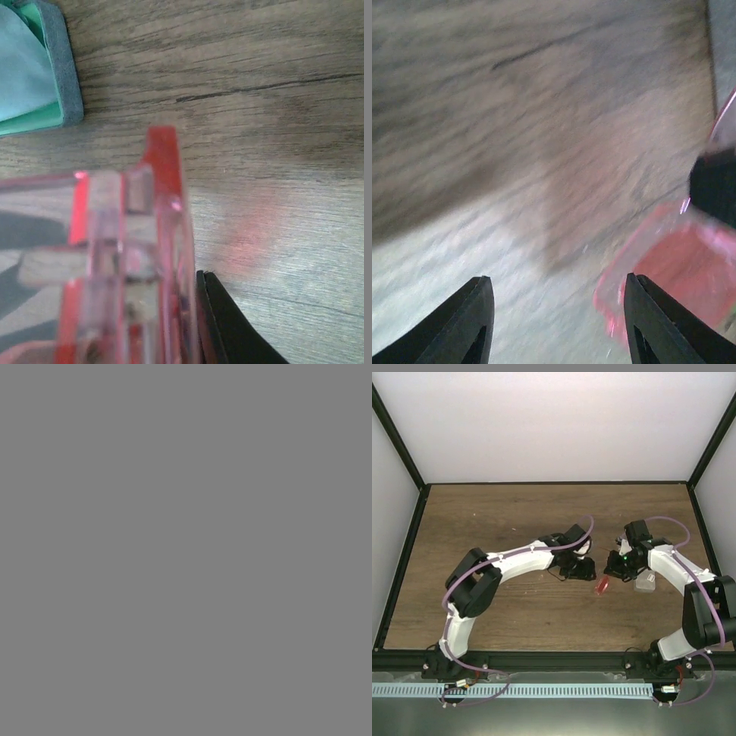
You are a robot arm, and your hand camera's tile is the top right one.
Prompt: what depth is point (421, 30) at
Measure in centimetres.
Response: 10.9

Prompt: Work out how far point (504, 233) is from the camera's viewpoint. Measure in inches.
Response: 5.4

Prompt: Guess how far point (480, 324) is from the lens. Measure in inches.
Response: 3.2

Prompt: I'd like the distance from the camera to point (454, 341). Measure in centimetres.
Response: 6.3

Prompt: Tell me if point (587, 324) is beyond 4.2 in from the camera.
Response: yes

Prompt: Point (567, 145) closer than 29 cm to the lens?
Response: yes

